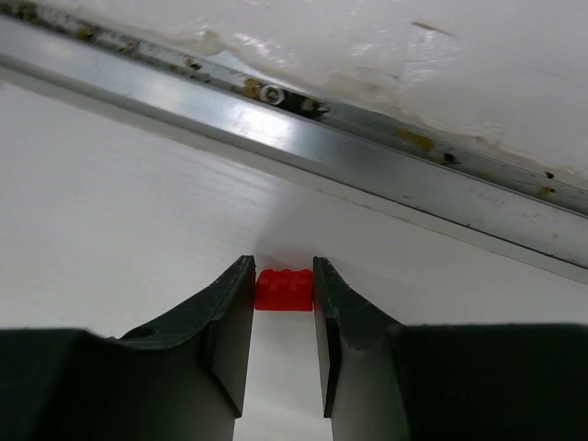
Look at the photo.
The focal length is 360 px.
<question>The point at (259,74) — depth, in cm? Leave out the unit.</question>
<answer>13</answer>
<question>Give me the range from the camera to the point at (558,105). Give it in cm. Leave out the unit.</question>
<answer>11</answer>
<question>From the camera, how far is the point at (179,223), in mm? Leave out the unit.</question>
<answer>154</answer>
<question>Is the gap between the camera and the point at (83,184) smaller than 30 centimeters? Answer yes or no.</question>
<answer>Yes.</answer>
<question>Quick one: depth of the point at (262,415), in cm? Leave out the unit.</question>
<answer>19</answer>
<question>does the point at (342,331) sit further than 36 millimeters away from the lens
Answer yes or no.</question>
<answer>Yes.</answer>
